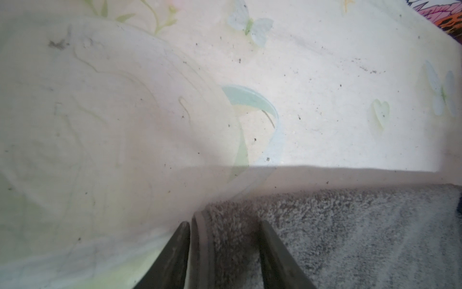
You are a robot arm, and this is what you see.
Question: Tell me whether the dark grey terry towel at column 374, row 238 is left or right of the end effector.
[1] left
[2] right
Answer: [2] right

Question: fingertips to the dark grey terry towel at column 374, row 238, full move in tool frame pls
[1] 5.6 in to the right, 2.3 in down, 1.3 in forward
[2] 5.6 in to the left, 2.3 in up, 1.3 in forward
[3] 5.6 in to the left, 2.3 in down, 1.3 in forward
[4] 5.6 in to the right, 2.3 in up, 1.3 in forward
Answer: [1] 5.6 in to the right, 2.3 in down, 1.3 in forward

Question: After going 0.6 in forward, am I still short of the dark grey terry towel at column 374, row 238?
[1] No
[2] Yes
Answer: [2] Yes

